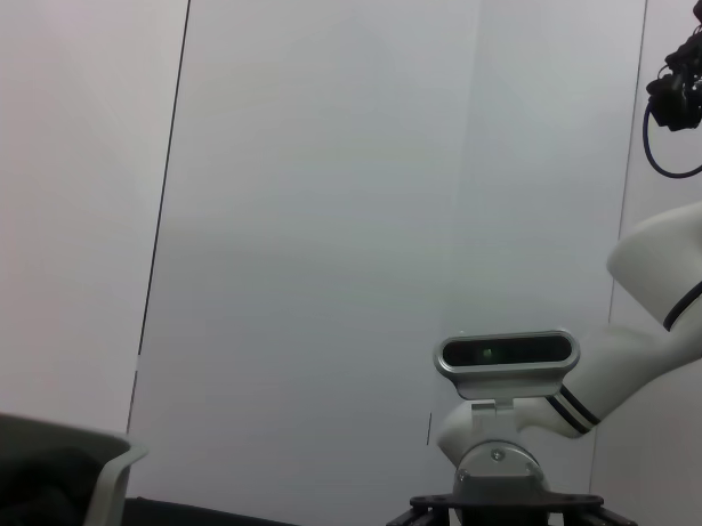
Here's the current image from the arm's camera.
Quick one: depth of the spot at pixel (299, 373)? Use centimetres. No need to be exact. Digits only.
89
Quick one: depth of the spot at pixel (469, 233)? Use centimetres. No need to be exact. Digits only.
92
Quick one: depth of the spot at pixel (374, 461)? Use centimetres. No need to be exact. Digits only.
89
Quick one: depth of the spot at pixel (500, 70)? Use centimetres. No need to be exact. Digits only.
94
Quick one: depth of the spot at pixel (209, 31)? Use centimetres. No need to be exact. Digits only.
90
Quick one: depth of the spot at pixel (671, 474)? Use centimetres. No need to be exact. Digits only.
97
